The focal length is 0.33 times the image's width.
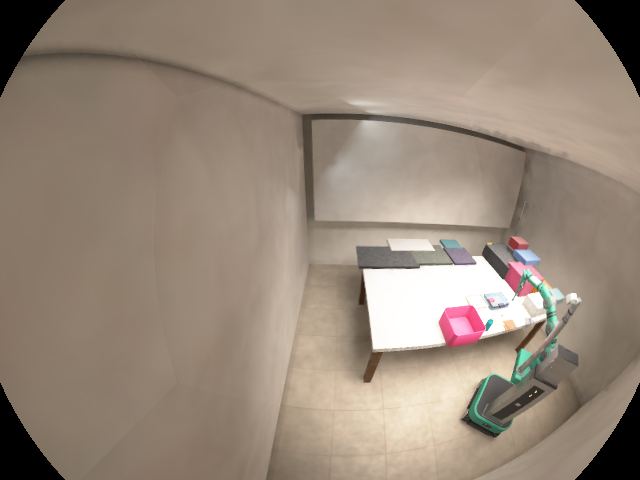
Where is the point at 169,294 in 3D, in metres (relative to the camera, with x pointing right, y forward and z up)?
(-0.427, 0.479, -0.155)

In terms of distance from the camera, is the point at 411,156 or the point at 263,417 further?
the point at 411,156

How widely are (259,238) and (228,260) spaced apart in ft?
1.293

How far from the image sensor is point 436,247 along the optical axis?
247.3 cm

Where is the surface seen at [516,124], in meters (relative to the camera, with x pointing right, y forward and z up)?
(1.453, 0.901, 0.854)

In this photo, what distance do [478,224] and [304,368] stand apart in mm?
3210

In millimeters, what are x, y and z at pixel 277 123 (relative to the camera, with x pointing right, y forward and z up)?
(-330, 1444, 904)

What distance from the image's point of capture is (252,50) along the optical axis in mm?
408

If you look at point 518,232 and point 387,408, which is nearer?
point 387,408

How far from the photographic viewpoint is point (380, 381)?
1.711 m

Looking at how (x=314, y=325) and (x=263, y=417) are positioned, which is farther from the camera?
(x=314, y=325)

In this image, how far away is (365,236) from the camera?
3231 mm

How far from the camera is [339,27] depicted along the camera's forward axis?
1.020 ft

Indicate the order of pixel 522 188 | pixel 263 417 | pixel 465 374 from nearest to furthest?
pixel 263 417 < pixel 465 374 < pixel 522 188

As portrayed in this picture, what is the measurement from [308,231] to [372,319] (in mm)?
1938

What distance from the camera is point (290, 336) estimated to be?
2.075 meters

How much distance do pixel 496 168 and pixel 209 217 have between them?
3.538 m

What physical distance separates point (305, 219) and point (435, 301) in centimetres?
205.7

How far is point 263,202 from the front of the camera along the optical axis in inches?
50.42

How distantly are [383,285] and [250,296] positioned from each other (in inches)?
52.67

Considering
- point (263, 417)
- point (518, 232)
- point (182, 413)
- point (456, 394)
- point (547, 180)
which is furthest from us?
point (518, 232)

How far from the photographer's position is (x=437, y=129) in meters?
2.149

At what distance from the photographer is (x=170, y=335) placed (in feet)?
1.502
